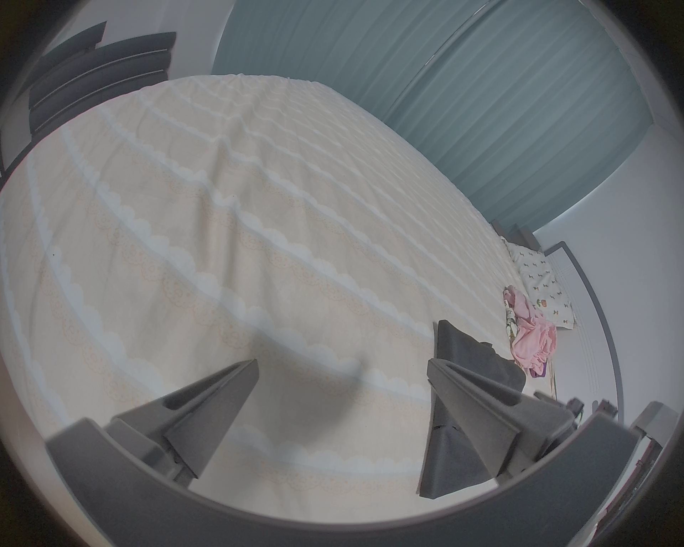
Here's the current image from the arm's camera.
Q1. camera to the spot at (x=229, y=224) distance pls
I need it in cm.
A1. 14.7cm or so.

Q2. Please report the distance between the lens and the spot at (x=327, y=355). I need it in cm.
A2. Depth: 14.3cm.

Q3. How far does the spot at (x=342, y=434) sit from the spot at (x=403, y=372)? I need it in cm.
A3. Around 8.8cm, point to point.

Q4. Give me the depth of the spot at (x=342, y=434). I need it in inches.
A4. Close to 4.5in.

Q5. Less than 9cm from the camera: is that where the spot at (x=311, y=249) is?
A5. no

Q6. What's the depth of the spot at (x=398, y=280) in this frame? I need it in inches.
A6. I'd say 9.2in.

